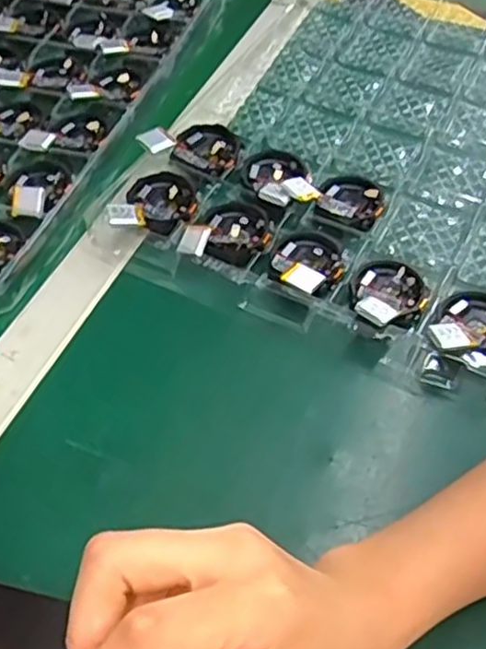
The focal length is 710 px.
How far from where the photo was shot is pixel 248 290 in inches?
17.72

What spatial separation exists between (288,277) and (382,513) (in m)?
0.166

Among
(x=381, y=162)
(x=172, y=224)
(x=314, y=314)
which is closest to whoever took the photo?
(x=314, y=314)

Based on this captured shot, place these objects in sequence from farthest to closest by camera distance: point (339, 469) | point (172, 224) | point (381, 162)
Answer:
1. point (381, 162)
2. point (172, 224)
3. point (339, 469)

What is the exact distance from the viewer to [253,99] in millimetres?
601

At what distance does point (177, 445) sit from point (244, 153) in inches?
9.97

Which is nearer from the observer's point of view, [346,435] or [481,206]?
[346,435]

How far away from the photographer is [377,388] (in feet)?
1.387

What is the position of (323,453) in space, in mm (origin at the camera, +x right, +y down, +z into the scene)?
(45, 72, 390)

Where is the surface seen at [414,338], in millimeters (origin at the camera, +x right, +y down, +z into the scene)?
(103, 9, 419)

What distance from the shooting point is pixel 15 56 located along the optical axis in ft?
2.144

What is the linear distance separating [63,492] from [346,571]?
17.2cm

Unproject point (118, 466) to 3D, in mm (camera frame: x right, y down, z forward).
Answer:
(-68, 78, 387)

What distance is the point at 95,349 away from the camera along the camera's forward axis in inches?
17.18

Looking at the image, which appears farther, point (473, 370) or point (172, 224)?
point (172, 224)

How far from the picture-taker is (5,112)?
0.597 m

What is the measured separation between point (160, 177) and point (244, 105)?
0.414 ft

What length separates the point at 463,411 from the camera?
409 millimetres

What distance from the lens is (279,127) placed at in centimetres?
58.0

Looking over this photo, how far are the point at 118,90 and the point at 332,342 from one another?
32.2 centimetres

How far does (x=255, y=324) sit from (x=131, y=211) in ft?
0.378

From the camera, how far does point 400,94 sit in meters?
0.605

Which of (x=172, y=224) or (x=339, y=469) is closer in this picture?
(x=339, y=469)
